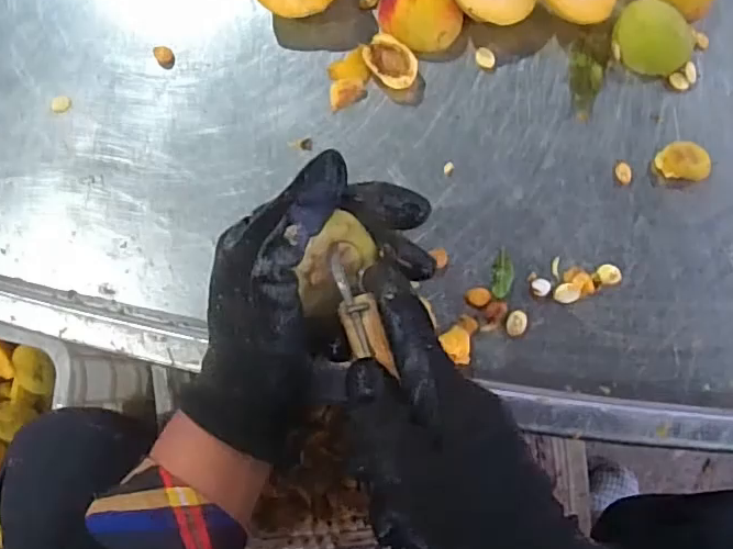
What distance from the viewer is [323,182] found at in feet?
0.980

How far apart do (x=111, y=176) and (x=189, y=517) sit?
26.9cm

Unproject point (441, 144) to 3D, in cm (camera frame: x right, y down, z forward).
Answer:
(5.1, -8.7, 44.7)

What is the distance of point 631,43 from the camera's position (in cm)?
42.8

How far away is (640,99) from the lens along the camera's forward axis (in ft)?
1.448

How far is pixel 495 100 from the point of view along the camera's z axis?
0.450 metres

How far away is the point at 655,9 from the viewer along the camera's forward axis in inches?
16.55

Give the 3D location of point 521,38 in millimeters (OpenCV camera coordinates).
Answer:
(113, -166, 453)

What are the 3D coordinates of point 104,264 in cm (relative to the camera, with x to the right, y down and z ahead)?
(-18.2, -0.5, 44.8)

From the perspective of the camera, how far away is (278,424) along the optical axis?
321mm

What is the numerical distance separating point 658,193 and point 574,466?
0.238m

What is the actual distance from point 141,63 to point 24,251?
0.168 metres

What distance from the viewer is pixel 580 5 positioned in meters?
0.427

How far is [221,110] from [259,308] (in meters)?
0.219

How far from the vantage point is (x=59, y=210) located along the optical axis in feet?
1.498

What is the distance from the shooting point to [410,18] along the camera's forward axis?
0.438 metres
